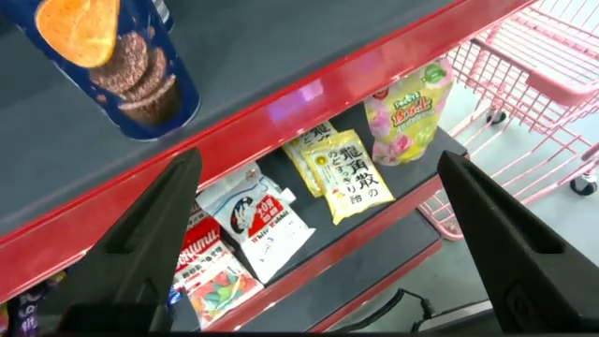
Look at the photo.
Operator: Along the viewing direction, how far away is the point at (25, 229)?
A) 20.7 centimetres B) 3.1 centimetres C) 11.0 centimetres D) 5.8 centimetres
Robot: A) 20.7 centimetres
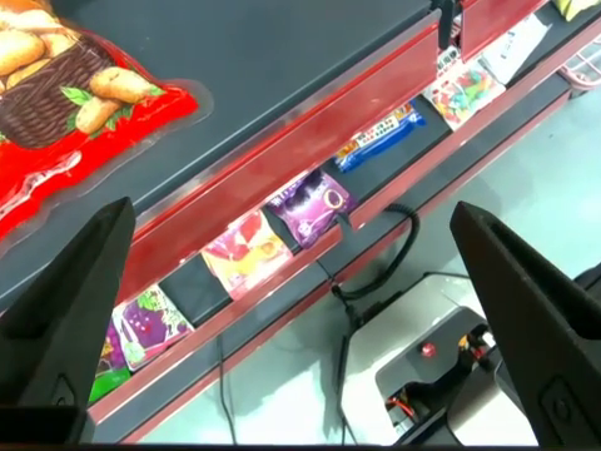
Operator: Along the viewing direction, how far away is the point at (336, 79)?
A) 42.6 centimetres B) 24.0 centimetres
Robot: B) 24.0 centimetres
